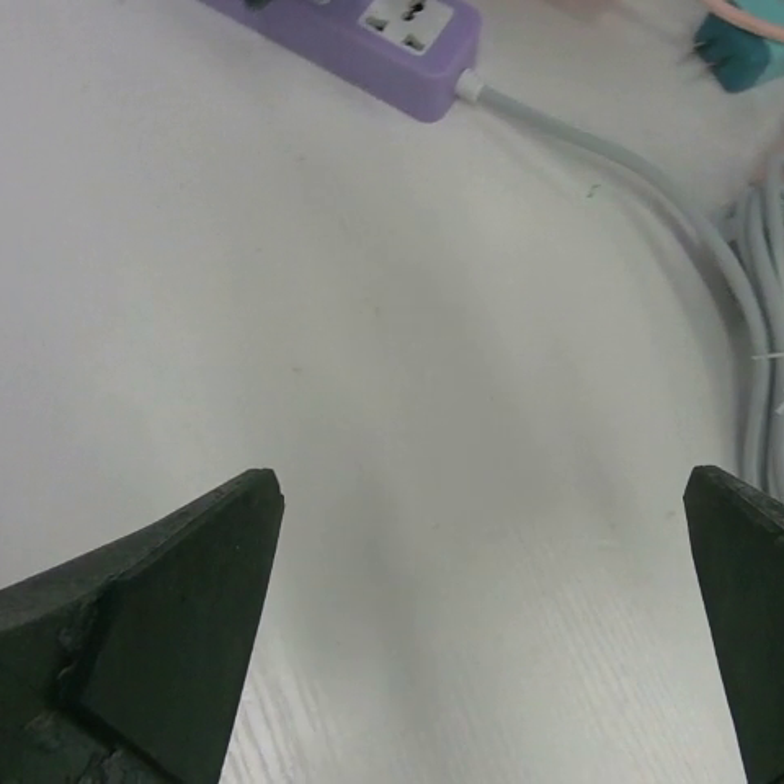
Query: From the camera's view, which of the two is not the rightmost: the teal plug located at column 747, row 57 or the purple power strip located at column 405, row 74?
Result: the purple power strip
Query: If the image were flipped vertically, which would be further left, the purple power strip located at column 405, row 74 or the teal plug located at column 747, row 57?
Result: the purple power strip
